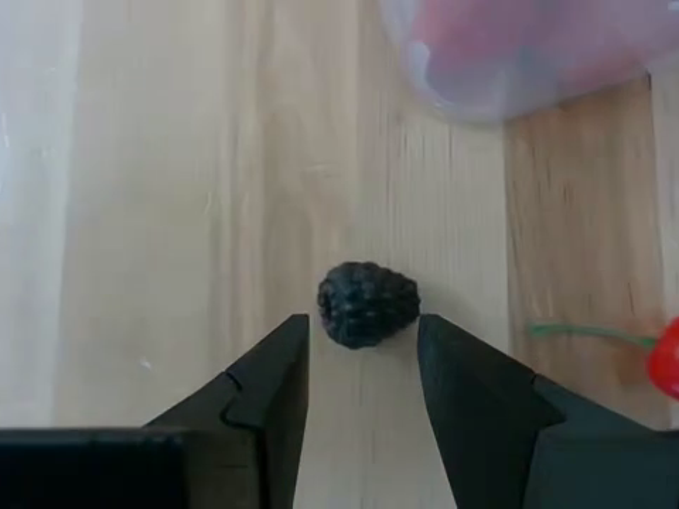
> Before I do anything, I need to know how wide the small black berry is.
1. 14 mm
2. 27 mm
2
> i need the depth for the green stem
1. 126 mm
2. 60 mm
1
